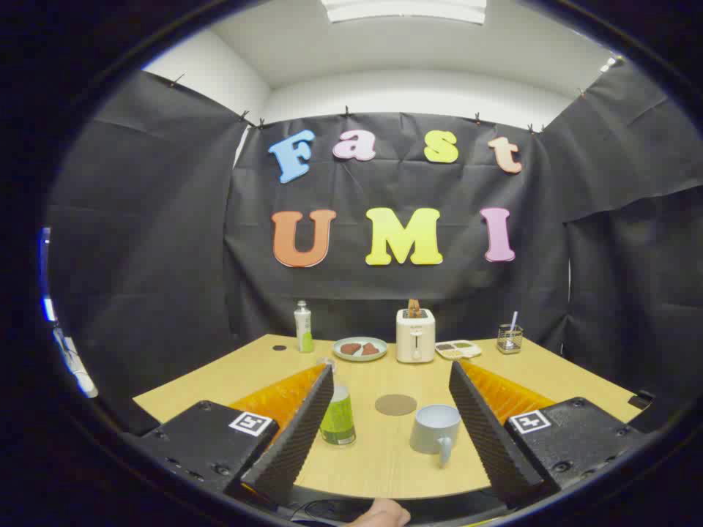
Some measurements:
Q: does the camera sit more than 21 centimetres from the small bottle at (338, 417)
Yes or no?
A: yes
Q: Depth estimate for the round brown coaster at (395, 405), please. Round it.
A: 42 centimetres
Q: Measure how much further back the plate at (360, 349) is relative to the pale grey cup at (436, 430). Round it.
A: 56 centimetres
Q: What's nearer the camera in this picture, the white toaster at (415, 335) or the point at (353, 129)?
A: the white toaster at (415, 335)
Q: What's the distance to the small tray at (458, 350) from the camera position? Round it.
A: 70 centimetres
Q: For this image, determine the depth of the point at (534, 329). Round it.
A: 86 centimetres
